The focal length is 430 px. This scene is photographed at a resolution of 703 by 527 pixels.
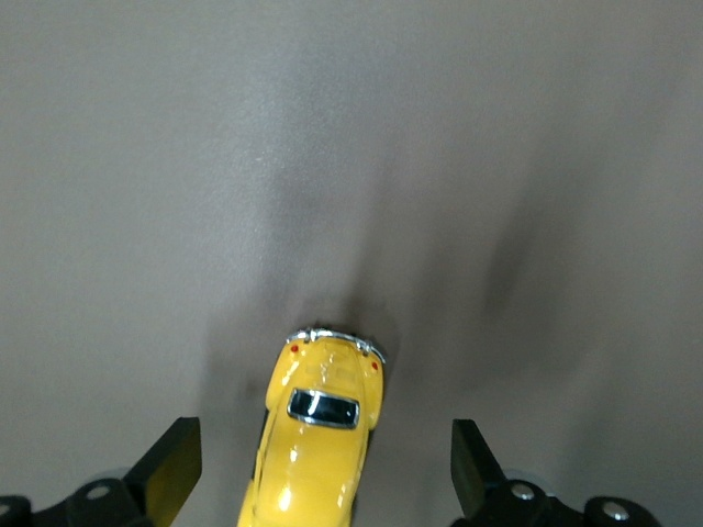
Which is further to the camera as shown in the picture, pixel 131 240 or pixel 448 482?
pixel 448 482

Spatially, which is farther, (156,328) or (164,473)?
(156,328)

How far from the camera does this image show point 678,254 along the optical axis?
17.4cm

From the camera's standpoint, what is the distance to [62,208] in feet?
0.540

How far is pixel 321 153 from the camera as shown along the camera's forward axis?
0.164 meters

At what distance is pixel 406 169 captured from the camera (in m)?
0.165

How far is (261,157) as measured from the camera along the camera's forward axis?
0.164 metres

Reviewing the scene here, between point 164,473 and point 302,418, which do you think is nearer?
point 164,473

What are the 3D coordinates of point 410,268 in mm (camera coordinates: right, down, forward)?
(22, 0, 172)

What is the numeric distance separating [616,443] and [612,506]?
109mm

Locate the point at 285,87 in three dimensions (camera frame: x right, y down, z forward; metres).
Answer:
(-0.026, -0.068, 0.160)

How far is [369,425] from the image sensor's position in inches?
6.32

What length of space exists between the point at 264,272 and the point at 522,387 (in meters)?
0.119

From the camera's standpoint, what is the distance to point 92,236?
16.7 cm

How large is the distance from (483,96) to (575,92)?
35mm

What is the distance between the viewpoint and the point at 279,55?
0.158m

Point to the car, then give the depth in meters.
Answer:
[315,439], 0.149 meters

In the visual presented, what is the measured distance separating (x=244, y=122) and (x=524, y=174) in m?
0.110
